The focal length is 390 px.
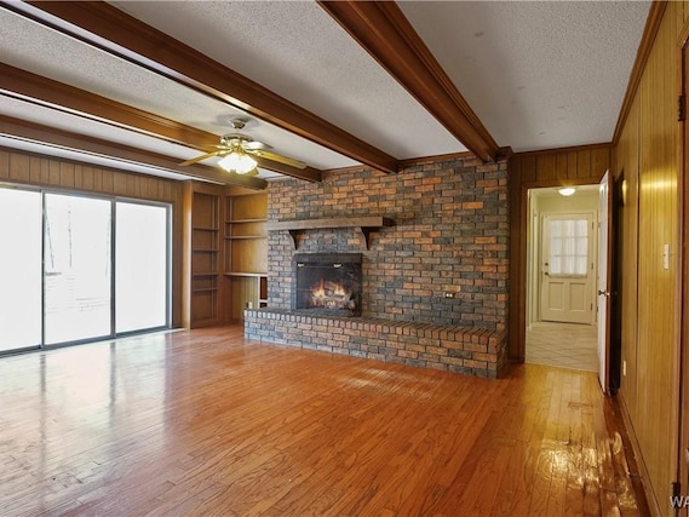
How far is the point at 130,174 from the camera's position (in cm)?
575

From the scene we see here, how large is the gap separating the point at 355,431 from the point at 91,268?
4.61 metres

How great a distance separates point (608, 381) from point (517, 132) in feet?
8.17

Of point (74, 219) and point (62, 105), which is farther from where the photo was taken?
point (74, 219)

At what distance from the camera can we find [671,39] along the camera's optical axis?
1.69 meters

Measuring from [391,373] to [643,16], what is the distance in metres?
3.40

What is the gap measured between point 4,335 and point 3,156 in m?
2.11

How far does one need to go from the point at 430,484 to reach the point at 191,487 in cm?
128

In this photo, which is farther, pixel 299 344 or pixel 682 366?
pixel 299 344

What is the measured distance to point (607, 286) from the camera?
3.51 metres

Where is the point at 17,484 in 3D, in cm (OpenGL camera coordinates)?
(-175, -121, -206)

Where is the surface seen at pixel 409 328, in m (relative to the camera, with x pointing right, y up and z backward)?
(0.75, -0.80, -4.46)

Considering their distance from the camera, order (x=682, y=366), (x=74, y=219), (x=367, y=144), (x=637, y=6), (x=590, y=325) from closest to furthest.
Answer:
(x=682, y=366) → (x=637, y=6) → (x=367, y=144) → (x=74, y=219) → (x=590, y=325)

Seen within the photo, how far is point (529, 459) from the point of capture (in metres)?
2.40

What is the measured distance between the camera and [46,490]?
6.59 feet

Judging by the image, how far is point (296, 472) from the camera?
2.21 metres

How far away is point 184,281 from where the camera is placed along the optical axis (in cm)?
650

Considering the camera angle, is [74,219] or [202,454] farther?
[74,219]

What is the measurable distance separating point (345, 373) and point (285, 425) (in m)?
1.37

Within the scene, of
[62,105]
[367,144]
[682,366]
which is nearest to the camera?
[682,366]

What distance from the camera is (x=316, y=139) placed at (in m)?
3.57

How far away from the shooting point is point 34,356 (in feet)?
15.0

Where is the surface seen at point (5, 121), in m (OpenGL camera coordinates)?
(-3.05, 1.23, -3.46)
